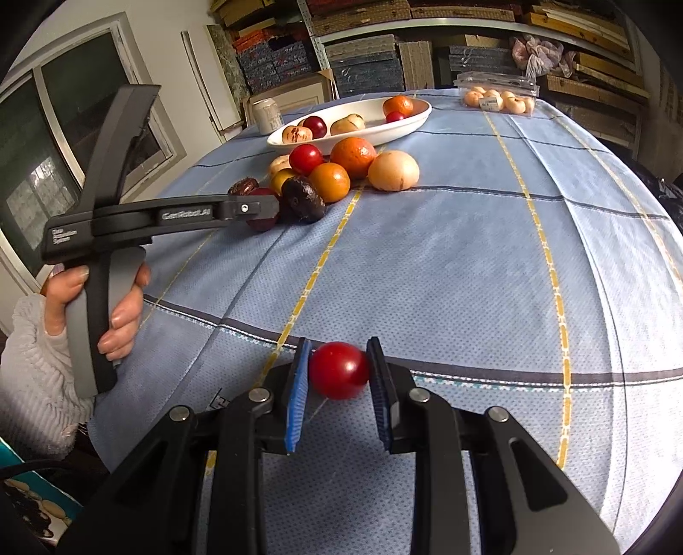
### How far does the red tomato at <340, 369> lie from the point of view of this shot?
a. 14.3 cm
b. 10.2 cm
b

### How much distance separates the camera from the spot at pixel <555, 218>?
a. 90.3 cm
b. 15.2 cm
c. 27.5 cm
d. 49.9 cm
b

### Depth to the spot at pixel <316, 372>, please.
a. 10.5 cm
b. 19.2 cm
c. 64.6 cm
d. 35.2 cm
a

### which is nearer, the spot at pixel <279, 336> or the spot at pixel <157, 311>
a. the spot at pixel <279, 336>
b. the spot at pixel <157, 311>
a

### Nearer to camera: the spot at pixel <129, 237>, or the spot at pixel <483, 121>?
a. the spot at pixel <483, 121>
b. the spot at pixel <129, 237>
b

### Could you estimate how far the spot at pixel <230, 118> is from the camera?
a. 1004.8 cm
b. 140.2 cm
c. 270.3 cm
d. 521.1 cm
b

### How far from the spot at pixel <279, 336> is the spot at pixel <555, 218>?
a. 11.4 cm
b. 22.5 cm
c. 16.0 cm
b

